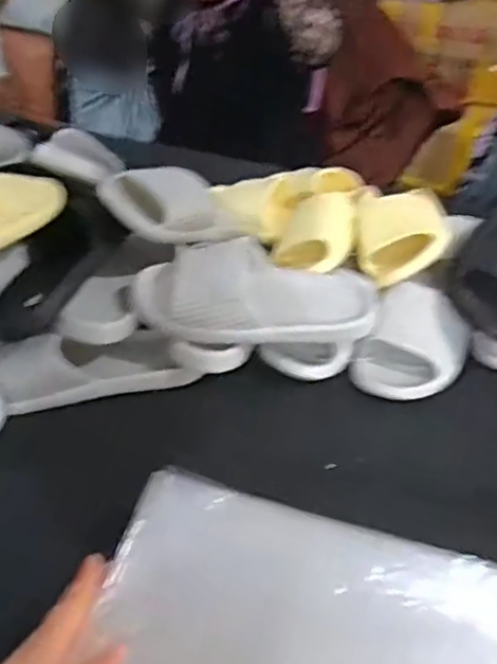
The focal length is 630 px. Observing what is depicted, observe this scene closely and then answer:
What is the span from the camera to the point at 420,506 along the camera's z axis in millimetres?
627

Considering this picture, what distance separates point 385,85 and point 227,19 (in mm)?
424

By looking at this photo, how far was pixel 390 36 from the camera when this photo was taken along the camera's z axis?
1.389 metres

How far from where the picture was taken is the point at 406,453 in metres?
0.657

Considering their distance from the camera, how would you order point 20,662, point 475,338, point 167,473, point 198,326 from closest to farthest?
point 20,662 < point 167,473 < point 198,326 < point 475,338

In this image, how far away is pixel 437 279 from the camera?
2.455ft

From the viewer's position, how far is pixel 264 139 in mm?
1439

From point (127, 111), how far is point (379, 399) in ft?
6.210

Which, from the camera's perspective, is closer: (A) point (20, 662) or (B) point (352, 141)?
(A) point (20, 662)

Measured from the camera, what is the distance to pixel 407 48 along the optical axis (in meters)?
1.408

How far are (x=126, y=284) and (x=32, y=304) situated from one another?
4.59 inches

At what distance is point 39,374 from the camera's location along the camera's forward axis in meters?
0.663

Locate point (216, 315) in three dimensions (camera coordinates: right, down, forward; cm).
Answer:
(-3.4, -1.8, 68.1)

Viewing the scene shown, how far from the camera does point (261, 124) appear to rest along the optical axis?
1412 millimetres

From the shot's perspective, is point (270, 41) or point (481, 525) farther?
point (270, 41)

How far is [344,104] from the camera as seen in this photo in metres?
1.474

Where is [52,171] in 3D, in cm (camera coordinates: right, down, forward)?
(-21.4, -17.6, 70.9)

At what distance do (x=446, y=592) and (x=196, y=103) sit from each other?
110.6 centimetres

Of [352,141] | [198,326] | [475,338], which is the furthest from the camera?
[352,141]

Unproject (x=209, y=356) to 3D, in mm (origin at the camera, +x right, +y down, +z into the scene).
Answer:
(-40, 26, 681)

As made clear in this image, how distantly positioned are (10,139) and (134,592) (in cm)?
67.0

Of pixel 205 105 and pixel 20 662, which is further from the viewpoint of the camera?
pixel 205 105

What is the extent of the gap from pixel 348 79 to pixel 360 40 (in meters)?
0.085
